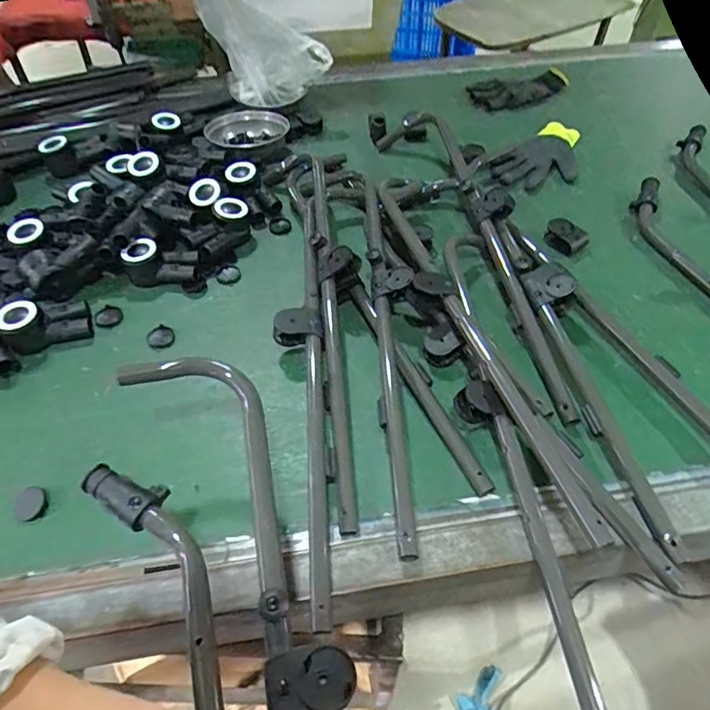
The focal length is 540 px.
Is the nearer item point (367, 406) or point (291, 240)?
point (367, 406)

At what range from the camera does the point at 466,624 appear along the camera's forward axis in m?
1.275

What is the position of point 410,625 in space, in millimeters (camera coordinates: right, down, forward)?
(129, 626, 1249)

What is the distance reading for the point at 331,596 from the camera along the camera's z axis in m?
0.493

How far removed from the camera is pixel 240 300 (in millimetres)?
764

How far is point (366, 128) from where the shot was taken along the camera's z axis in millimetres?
1065

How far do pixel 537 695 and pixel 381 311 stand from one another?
0.992 metres

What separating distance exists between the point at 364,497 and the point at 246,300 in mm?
342

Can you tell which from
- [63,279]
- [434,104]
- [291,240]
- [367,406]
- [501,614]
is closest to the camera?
[367,406]

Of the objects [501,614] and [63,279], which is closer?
[63,279]

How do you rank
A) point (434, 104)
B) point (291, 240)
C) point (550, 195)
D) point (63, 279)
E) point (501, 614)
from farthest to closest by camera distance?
point (501, 614)
point (434, 104)
point (550, 195)
point (291, 240)
point (63, 279)

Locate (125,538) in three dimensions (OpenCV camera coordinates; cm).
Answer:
(-22.7, 18.2, 53.5)

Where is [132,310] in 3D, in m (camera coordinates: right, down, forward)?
(-0.304, -0.061, 0.738)

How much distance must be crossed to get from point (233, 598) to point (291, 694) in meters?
0.149

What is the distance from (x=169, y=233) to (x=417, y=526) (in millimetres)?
555

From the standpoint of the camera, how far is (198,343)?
72.0cm

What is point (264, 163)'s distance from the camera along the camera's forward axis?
0.923m

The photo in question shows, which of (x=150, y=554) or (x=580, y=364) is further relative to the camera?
(x=580, y=364)

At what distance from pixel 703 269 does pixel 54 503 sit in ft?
2.965

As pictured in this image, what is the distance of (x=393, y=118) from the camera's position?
1.037 m

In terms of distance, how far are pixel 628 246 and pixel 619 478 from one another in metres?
0.422

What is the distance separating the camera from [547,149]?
1.001m

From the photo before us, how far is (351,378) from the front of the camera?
67.8 cm
